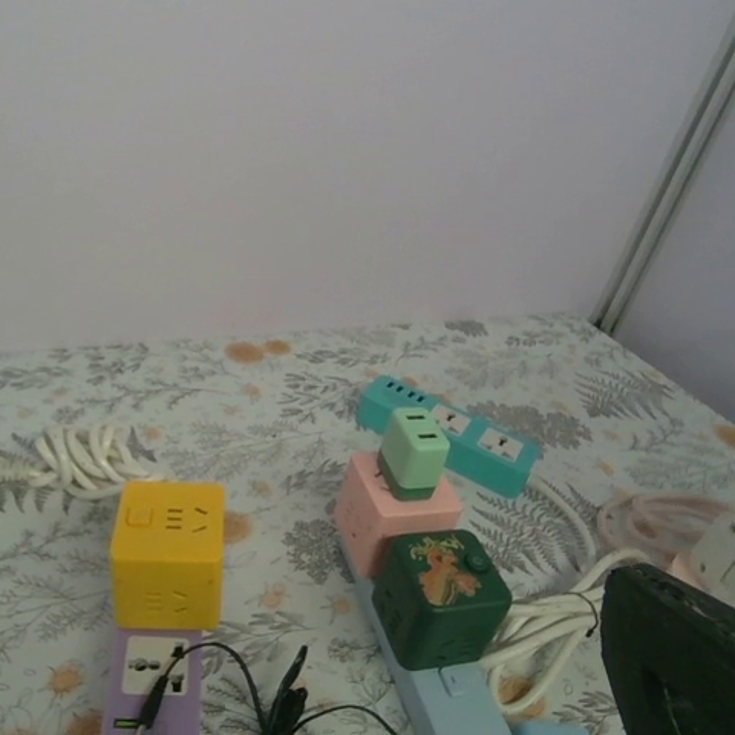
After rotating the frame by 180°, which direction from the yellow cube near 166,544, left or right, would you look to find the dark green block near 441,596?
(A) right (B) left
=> (B)
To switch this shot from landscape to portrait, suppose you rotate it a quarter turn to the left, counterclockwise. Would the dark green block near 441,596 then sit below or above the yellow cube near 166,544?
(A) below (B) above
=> (B)
